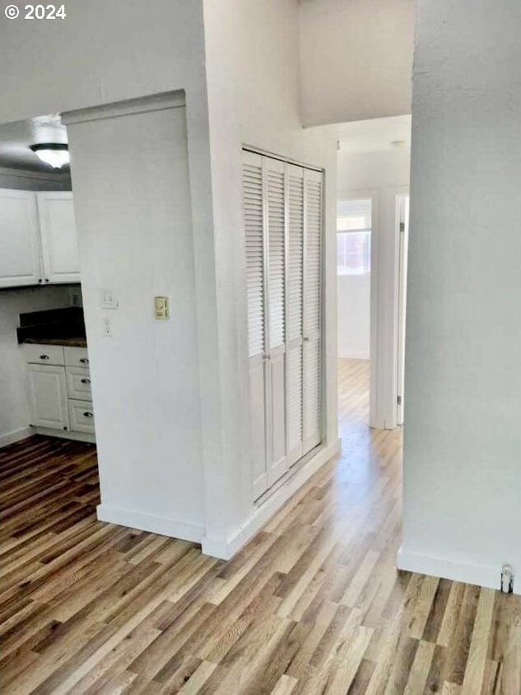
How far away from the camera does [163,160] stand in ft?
8.55

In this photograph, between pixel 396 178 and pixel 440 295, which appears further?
pixel 396 178

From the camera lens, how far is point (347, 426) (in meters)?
4.75

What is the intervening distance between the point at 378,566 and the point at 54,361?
3.03 m

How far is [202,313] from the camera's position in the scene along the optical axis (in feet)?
8.36

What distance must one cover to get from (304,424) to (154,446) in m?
1.15

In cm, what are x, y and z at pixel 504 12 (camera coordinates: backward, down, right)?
(-210, -129, 95)

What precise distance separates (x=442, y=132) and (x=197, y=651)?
7.55 ft

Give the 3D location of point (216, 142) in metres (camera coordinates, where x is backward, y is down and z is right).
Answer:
(-2.43, -0.91, -0.20)

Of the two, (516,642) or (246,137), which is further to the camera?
(246,137)

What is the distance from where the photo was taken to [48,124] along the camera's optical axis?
116 inches

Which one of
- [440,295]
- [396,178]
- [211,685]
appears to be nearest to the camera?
[211,685]

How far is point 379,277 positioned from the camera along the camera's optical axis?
4445mm

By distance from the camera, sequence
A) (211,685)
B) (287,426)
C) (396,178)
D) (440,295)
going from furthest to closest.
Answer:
(396,178), (287,426), (440,295), (211,685)

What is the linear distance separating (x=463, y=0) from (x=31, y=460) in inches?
154

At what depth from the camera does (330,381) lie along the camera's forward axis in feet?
13.0

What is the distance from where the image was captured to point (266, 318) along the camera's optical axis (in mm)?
3062

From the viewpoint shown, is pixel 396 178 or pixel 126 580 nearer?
pixel 126 580

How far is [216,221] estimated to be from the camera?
2465 millimetres

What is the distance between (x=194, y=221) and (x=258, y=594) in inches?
67.5

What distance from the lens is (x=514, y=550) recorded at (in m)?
2.39

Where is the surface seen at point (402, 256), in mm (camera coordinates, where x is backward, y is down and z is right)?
(-4418, -740, 1158)

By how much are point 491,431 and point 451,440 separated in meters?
0.17
